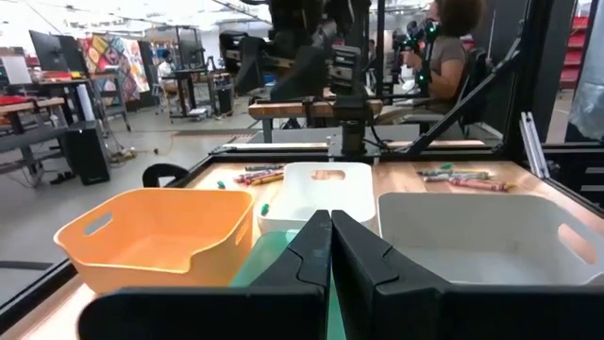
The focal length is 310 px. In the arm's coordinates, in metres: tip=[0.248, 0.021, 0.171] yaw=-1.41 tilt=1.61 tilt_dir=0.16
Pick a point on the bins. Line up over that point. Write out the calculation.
Bins: pixel (325, 200)
Spot straight below the gripper: below the picture
Error right in the picture ≈ 0.017 m
Error up in the picture ≈ 0.381 m
Picture right, in the arm's axes = (cos(yaw), sin(yaw)) = (cos(-1.41), sin(-1.41)) = (0.160, -0.987)
Picture up, in the arm's axes = (-sin(yaw), cos(yaw)) = (0.987, 0.160)
Move = error right · picture right + error up · picture up = 0.017 · (0.160, -0.987) + 0.381 · (0.987, 0.160) = (0.379, 0.044) m
Goal = tip + move = (0.248, 0.021) + (0.379, 0.044) = (0.627, 0.065) m
Length of the move = √(0.379² + 0.044²) = 0.382 m
Lined up to begin with (within 0.02 m)? 0.382 ≥ 0.02, so no
